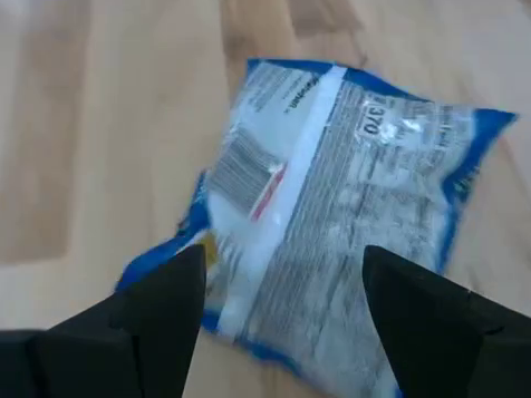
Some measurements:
The along-axis distance from the fingertips to the blue-and-white packet at <337, 209> works out to 4 centimeters.
The horizontal offset in the image from the tool tip to the blue-and-white packet at <337, 209> is 2 centimeters right.
